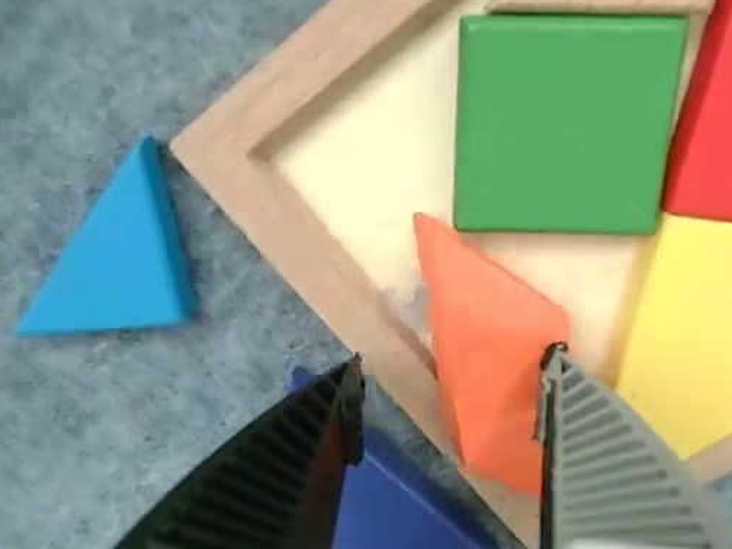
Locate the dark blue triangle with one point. (401, 513)
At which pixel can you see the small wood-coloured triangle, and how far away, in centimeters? I can't spot any small wood-coloured triangle.
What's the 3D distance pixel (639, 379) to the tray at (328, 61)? 8.2 cm
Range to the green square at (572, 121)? 10.5 cm
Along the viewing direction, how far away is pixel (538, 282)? 12.6 cm
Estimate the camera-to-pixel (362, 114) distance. 11.6 cm
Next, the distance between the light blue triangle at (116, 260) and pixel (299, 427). 4.5 cm
